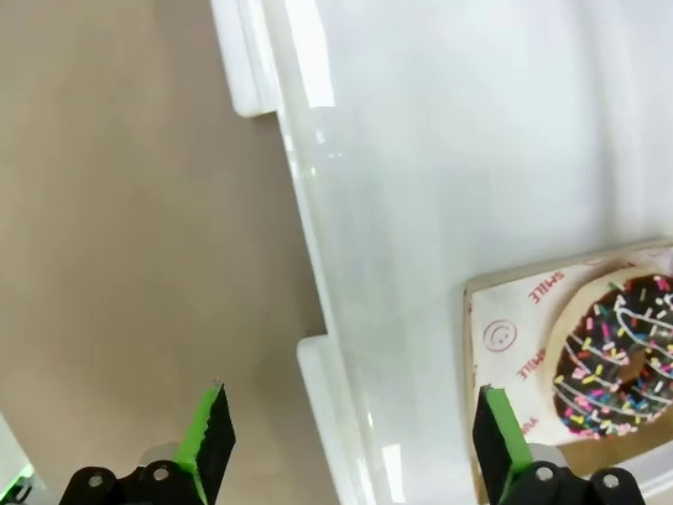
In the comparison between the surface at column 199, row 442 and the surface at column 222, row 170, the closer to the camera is the surface at column 199, row 442.
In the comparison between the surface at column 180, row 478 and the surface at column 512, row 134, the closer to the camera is the surface at column 180, row 478.
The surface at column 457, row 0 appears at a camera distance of 17.2 cm.
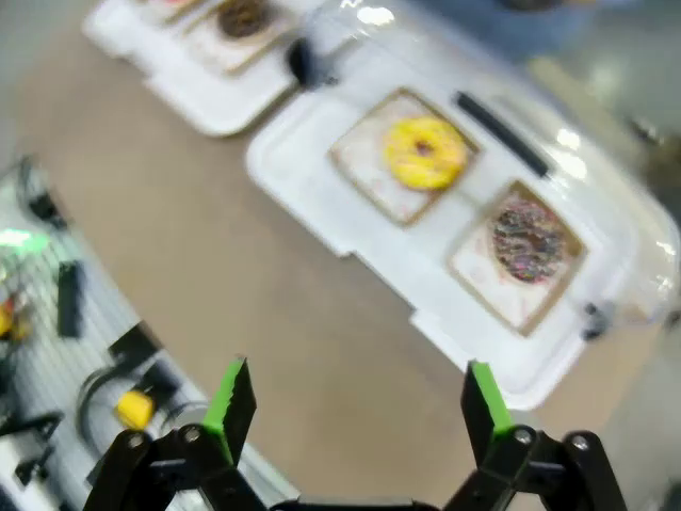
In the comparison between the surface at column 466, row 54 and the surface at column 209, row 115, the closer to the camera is the surface at column 466, row 54.
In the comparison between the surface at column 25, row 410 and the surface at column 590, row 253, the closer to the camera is the surface at column 590, row 253.
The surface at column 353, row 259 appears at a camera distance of 45.4 cm.
